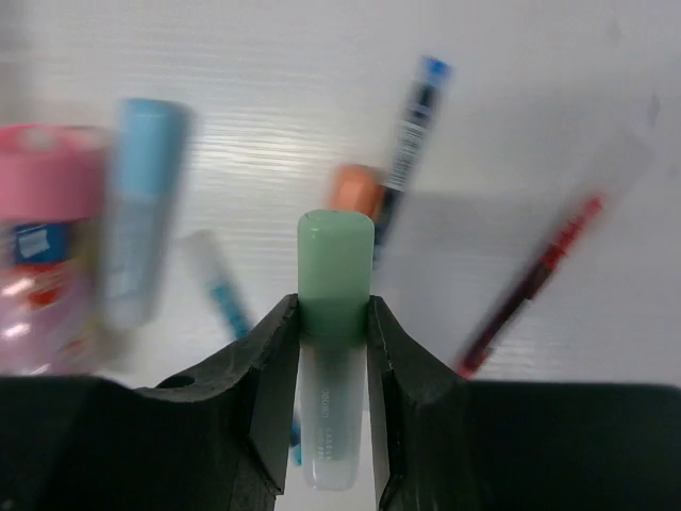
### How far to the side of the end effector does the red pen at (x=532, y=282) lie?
3.6 inches right.

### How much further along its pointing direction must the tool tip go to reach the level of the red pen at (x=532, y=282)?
1.4 inches.

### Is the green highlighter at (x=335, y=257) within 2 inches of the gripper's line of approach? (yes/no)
Yes.

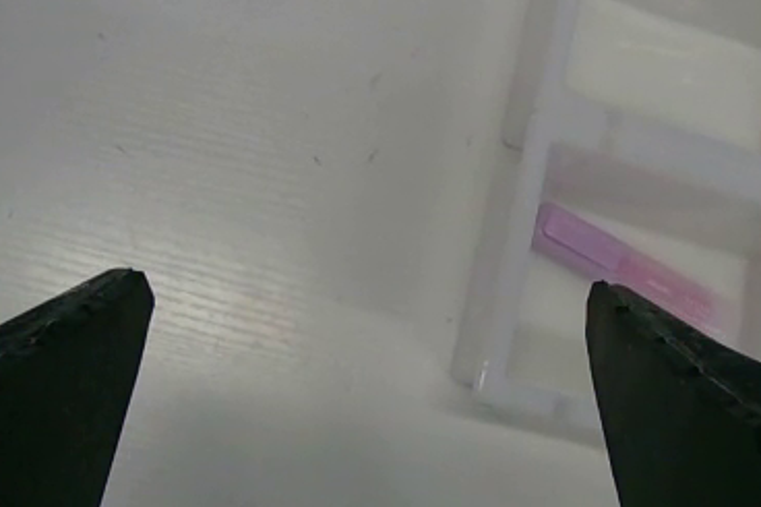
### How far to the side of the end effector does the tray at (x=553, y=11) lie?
2.8 inches right.

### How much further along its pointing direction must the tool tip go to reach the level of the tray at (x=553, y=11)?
8.0 inches.

